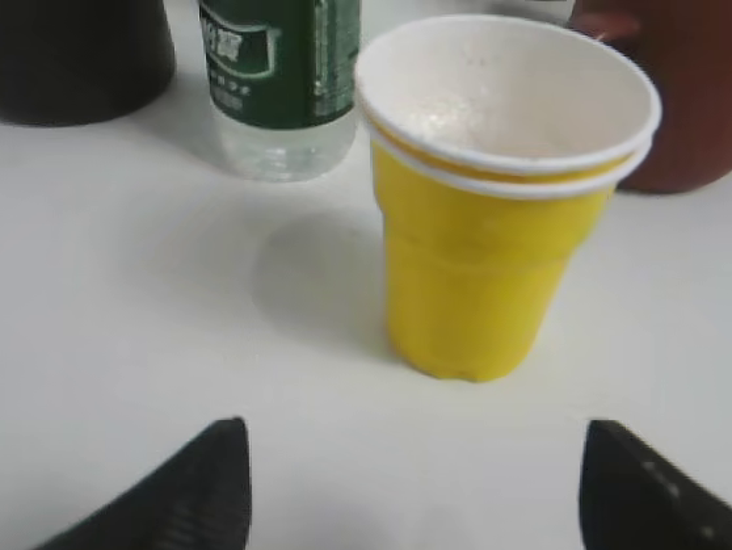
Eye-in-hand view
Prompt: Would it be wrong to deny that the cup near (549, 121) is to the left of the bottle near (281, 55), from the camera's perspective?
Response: no

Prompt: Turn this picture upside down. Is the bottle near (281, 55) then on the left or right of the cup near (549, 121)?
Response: right

